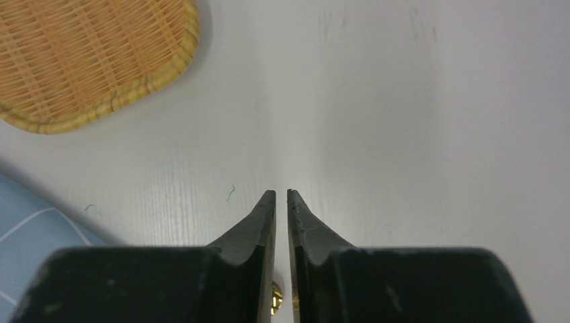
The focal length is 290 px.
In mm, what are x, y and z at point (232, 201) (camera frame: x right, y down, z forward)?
(-49, 38, 281)

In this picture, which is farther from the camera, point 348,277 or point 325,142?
point 325,142

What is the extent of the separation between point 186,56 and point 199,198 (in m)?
0.131

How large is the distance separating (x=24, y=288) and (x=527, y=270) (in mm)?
484

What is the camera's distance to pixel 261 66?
0.279m

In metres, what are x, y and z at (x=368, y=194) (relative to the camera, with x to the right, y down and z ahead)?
(0.084, 0.032, 0.287)

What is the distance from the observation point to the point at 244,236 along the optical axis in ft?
0.284

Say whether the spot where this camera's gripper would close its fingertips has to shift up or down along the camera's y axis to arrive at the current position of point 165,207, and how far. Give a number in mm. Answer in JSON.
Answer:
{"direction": "down", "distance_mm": 26}

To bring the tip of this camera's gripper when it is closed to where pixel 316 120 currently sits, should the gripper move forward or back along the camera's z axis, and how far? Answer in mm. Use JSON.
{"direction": "forward", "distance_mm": 133}

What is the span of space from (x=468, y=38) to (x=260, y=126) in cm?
22.6

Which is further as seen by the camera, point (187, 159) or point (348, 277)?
point (187, 159)

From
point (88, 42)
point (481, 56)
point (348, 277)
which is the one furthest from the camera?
point (481, 56)

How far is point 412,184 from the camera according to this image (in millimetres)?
289

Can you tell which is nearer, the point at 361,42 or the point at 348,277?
the point at 348,277

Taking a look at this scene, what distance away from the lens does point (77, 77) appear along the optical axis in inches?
10.30

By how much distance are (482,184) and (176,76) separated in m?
0.314

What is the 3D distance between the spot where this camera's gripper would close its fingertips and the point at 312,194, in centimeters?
13.9

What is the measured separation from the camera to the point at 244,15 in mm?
277

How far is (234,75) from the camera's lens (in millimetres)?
278

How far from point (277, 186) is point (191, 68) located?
0.140 m

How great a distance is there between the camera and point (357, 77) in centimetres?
28.4

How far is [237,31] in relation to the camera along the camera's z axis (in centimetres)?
27.7

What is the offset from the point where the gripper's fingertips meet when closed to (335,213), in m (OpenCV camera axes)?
(0.053, 0.033, 0.136)

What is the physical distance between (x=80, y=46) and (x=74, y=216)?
0.520 feet

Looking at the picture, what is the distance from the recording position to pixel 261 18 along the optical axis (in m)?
0.278

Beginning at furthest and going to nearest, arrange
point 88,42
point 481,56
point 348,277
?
1. point 481,56
2. point 88,42
3. point 348,277

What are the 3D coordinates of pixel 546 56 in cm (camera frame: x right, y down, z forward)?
(26.6, -10.7, 29.2)
